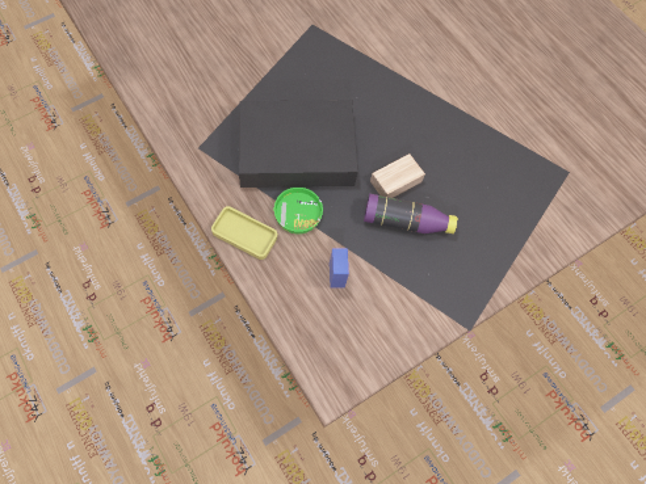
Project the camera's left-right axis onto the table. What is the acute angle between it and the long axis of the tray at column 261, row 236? 27°
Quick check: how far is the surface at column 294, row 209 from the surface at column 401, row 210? 182 mm
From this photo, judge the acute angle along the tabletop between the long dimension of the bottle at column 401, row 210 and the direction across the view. 11°
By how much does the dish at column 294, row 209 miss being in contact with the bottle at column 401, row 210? 72 mm
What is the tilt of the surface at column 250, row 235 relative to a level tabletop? 0°
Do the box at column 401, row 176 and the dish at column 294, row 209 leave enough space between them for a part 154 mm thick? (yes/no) no
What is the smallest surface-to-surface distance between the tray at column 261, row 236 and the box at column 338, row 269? 97 mm
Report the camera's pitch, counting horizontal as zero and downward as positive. 67°
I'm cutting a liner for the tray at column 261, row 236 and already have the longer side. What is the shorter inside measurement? 48 mm
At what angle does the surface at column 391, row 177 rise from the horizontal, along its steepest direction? 0°
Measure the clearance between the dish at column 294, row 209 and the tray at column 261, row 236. 13 mm
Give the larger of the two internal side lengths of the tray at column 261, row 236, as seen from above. 98 mm
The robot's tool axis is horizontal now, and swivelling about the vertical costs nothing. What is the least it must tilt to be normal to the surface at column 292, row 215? 90°
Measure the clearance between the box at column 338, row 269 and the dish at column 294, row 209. 64 mm
